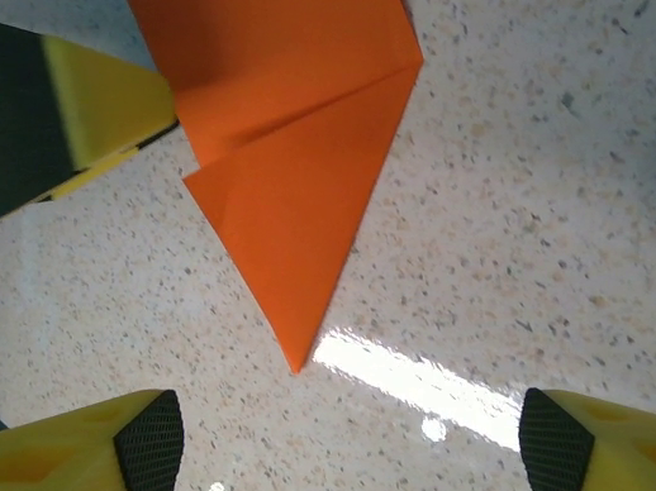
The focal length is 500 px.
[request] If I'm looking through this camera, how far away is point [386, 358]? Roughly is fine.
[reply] Approximately 7 inches.
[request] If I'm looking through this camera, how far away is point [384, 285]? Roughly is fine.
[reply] Approximately 7 inches.
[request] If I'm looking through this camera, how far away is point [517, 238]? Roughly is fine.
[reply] Approximately 6 inches.
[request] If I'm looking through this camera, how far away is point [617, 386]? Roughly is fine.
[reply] Approximately 6 inches.
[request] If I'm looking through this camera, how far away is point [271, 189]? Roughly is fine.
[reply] Approximately 8 inches.
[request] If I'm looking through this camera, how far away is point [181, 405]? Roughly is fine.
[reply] Approximately 10 inches.
